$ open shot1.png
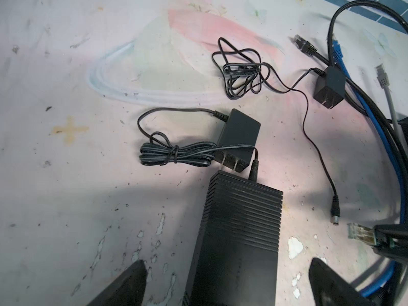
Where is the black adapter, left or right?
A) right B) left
A
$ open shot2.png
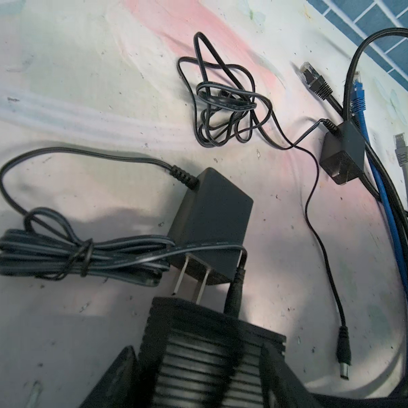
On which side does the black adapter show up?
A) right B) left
A
